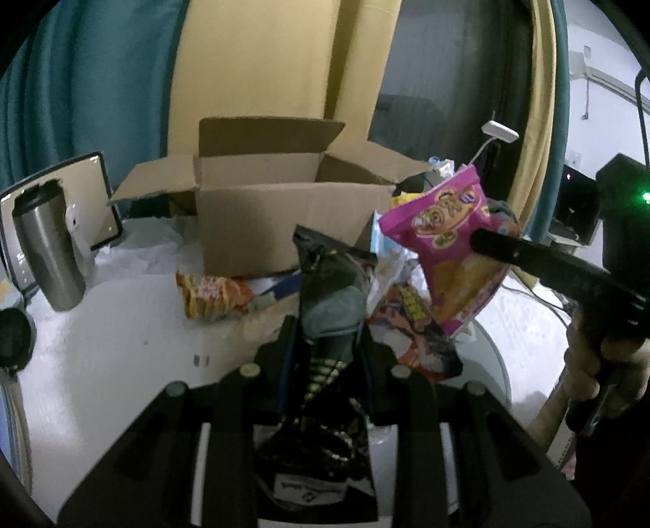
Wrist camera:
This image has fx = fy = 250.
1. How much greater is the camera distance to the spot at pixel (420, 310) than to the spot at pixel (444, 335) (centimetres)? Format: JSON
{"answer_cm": 3.1}
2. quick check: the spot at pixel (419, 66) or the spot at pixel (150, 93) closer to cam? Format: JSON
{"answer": "spot at pixel (150, 93)"}
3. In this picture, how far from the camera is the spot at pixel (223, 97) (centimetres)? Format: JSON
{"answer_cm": 34.0}
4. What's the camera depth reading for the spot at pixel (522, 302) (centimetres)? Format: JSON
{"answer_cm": 34.0}
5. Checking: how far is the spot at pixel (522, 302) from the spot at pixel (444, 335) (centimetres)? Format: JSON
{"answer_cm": 29.3}
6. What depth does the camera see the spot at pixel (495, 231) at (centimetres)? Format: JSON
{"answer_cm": 15.5}
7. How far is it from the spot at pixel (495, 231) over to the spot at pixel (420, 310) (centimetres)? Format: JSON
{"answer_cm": 10.5}
